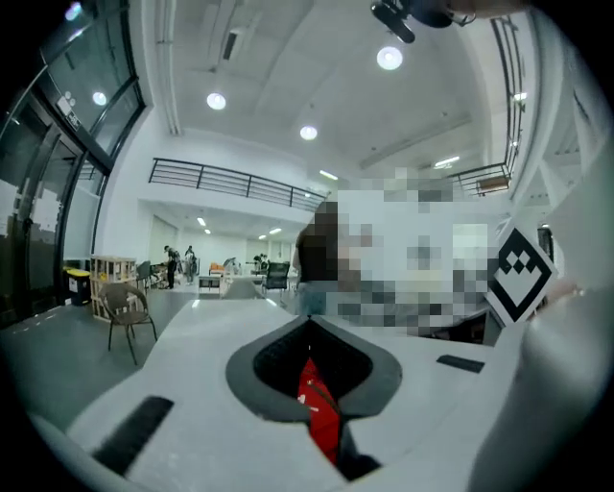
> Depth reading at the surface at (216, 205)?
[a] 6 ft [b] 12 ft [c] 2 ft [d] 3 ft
[b]
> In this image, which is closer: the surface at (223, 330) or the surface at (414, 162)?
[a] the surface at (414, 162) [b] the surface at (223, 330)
[b]
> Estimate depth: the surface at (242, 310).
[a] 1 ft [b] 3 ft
[b]
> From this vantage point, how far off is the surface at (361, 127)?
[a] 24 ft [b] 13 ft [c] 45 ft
[b]
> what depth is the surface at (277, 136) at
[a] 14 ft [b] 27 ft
[a]
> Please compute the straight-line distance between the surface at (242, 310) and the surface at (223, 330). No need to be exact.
1 ft
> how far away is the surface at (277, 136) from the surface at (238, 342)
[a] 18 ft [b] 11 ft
[a]
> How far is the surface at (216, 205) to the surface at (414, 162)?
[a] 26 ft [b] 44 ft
[a]
